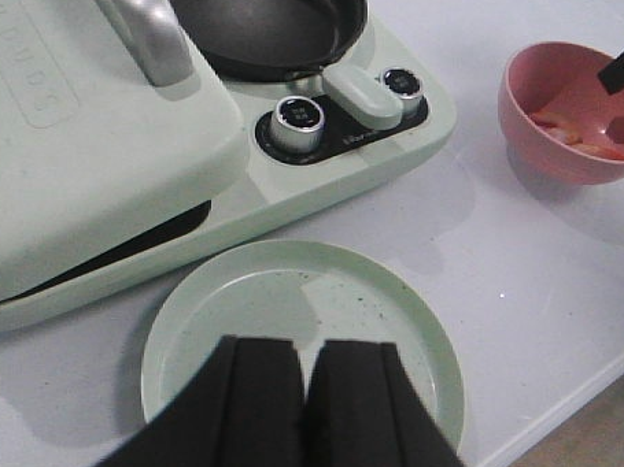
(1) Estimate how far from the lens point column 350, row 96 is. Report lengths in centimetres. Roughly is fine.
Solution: 41 cm
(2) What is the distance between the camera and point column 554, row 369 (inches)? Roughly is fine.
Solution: 17 in
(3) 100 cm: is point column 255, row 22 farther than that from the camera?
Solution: no
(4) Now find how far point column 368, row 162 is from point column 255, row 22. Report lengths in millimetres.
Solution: 153 mm
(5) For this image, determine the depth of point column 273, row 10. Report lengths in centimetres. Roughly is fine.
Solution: 52 cm
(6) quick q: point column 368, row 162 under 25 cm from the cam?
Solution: no
